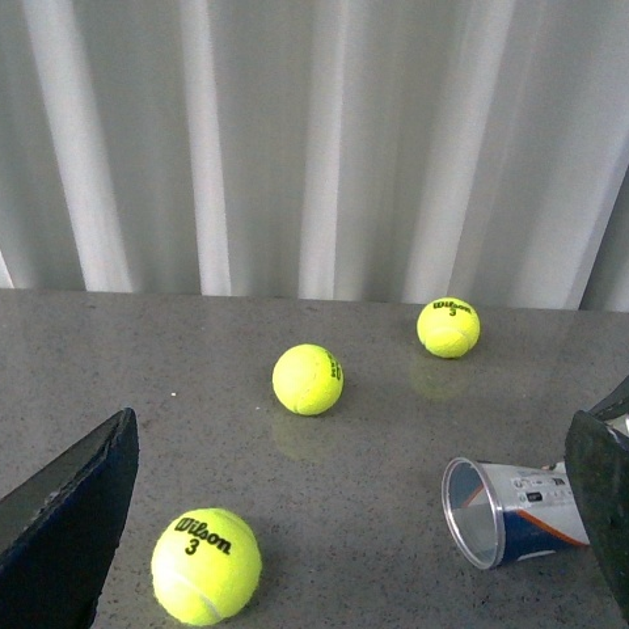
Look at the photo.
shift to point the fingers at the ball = 63 millimeters left / 207 millimeters down
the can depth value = 325 millimeters
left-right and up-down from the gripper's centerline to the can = 123 millimeters right / 196 millimeters down
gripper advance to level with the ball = 116 millimeters
